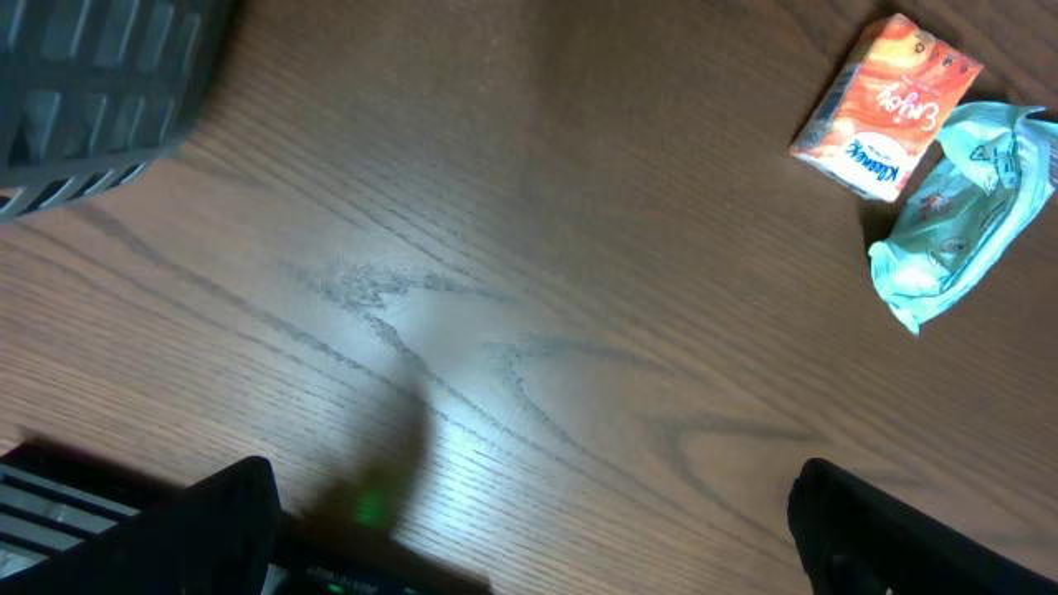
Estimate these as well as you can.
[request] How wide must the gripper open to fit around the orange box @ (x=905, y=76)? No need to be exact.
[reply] roughly 5 cm
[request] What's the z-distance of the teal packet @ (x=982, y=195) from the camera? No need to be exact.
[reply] roughly 27 cm
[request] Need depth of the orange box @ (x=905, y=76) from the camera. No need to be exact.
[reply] roughly 25 cm
